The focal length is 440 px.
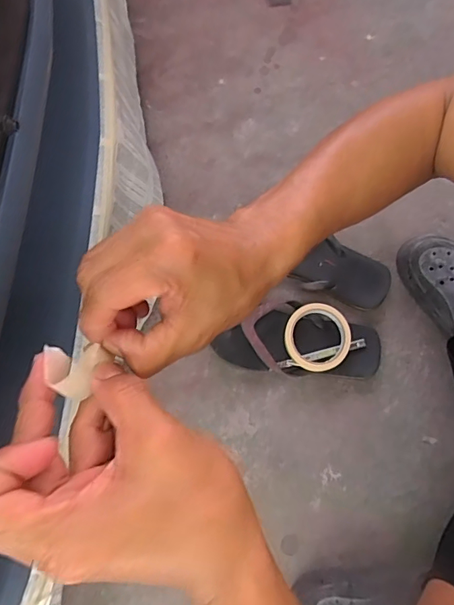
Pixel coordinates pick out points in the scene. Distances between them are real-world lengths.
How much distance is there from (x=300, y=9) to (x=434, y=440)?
83.7 cm

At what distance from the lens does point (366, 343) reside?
670 mm

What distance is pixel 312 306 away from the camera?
2.171 feet

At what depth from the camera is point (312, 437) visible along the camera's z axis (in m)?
0.67

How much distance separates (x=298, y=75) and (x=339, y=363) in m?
0.54

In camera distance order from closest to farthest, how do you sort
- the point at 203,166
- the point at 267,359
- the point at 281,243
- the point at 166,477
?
the point at 166,477 < the point at 281,243 < the point at 267,359 < the point at 203,166

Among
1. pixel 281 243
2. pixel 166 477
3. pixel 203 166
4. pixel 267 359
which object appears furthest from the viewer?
pixel 203 166

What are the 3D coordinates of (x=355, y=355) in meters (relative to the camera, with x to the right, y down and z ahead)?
(0.198, 0.079, 0.666)

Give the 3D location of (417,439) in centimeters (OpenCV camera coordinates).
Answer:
(28.8, 20.3, 66.3)

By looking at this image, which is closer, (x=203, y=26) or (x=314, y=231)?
(x=314, y=231)

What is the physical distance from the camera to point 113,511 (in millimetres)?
208

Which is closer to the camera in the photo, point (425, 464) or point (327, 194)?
point (327, 194)

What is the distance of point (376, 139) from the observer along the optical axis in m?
0.32

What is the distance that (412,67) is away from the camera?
805mm

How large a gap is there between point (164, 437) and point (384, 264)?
578 mm

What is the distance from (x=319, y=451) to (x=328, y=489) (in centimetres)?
5.0

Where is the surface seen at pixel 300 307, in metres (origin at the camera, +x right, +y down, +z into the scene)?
(0.115, 0.005, 0.680)

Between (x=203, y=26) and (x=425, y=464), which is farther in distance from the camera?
(x=203, y=26)

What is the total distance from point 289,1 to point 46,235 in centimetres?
70.5

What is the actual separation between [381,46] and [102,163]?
25.00 inches

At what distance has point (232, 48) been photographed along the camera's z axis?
81.1 cm

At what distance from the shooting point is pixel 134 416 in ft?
0.75

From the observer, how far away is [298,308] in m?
0.67
